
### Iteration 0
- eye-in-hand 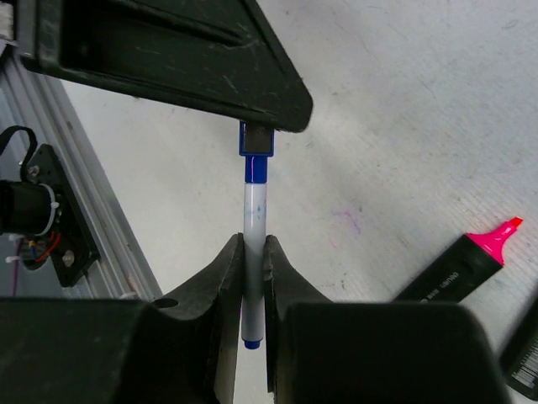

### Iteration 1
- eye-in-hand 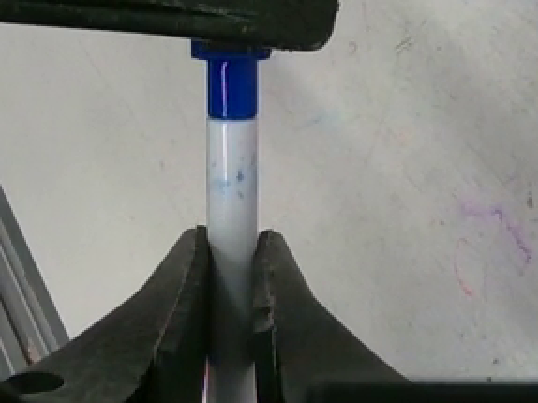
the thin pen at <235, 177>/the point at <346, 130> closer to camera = thin pen at <235, 177>
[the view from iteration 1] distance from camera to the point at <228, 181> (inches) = 5.1
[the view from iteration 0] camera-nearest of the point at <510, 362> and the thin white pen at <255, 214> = thin white pen at <255, 214>
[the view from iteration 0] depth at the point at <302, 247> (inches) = 10.3
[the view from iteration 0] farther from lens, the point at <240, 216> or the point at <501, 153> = point at <240, 216>
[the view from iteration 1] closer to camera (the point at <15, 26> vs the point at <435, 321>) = point at <435, 321>
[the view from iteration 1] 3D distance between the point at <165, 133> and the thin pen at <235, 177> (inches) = 7.3
